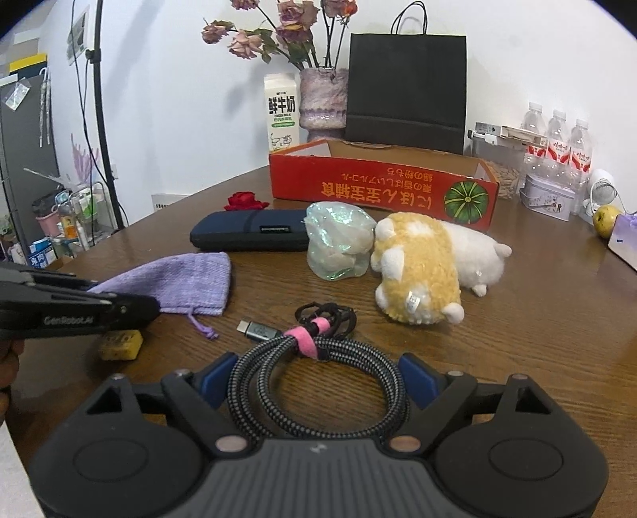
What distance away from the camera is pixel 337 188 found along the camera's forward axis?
0.396m

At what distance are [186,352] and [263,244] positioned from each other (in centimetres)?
14.1

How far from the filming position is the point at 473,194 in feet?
1.053

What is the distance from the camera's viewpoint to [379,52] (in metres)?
0.454

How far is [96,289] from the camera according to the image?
171mm

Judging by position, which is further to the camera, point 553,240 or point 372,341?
point 553,240

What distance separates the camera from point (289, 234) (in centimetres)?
28.3

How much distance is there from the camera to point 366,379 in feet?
0.544

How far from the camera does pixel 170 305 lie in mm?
214

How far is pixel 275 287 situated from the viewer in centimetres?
24.5

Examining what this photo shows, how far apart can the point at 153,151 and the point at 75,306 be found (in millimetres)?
1213

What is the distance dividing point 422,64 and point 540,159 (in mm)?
313

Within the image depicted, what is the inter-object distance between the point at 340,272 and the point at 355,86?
498mm

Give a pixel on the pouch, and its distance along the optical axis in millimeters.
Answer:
[191,275], 223 millimeters

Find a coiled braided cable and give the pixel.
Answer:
(275, 347)

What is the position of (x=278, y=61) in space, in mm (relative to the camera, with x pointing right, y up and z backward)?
(-115, 627, -641)

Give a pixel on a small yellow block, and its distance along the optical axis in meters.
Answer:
(120, 345), 0.168 meters

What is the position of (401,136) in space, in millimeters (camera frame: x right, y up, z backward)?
(165, 307, -529)

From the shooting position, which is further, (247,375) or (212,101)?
(212,101)

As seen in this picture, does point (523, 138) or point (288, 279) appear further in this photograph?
point (523, 138)
